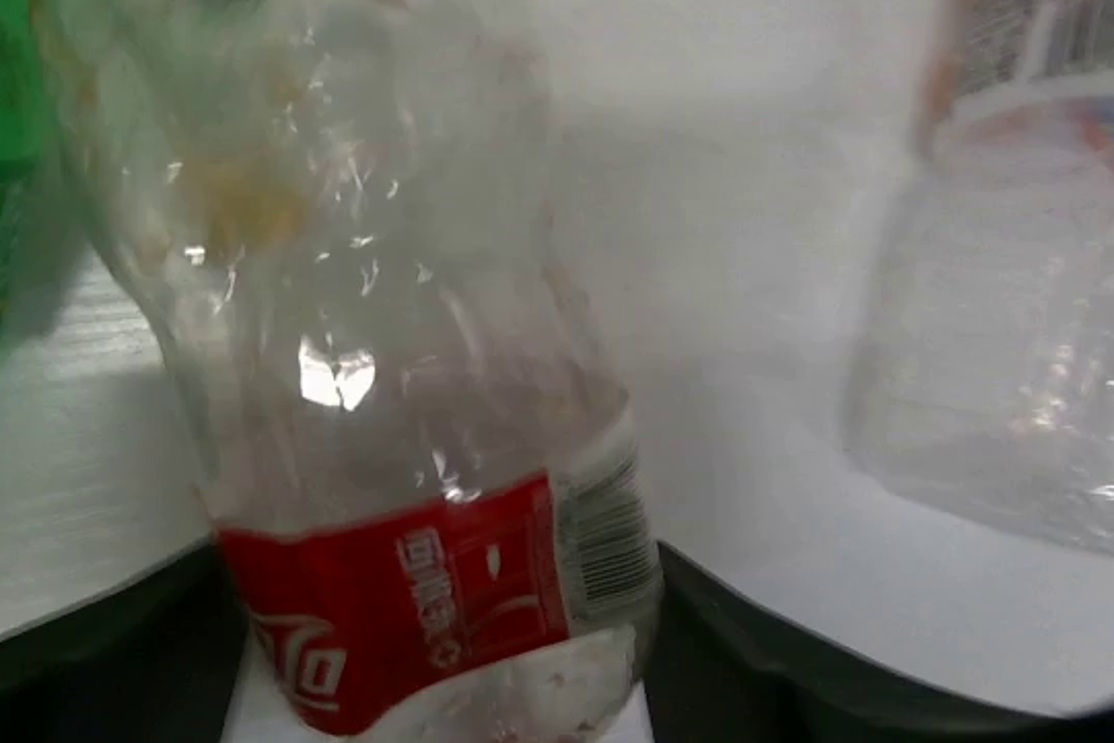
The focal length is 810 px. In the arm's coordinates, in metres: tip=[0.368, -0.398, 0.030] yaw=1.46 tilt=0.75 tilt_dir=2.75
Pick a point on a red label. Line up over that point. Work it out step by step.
Red label: at (410, 597)
Spot straight below the gripper: (438, 552)
Gap right in the picture ≈ -0.012 m
Gap up in the picture ≈ 0.005 m, after correcting for the viewing angle (in raw pixels, the point is below the landing spot)
Picture right, in the arm's axes = (cos(yaw), sin(yaw)) = (cos(1.46), sin(1.46)) = (0.111, 0.994)
Picture up, in the arm's axes = (-sin(yaw), cos(yaw)) = (-0.994, 0.111)
Move = gap right × picture right + gap up × picture up = -0.012 × (0.111, 0.994) + 0.005 × (-0.994, 0.111) = (-0.006, -0.011) m
Goal = tip + move = (0.368, -0.398) + (-0.006, -0.011) = (0.362, -0.409) m
Distance to move = √((-0.006)² + (-0.011)²) = 0.013 m
Lined up already (within 0.02 m)? 0.013 < 0.02, so yes
